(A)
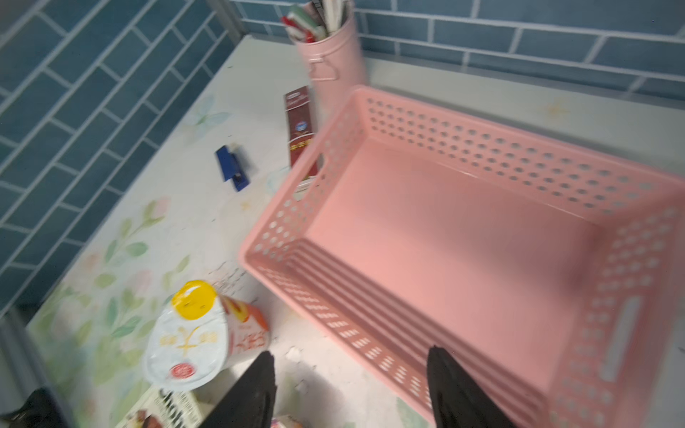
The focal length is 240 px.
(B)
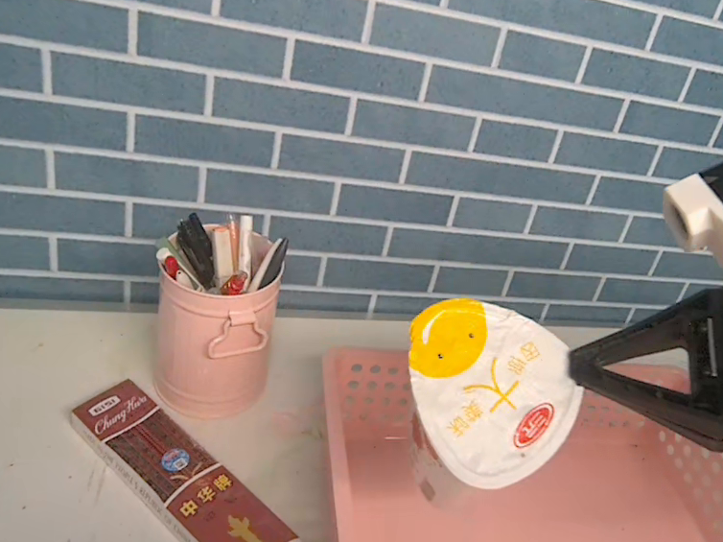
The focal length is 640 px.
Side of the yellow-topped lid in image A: left.
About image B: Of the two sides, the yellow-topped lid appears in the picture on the right.
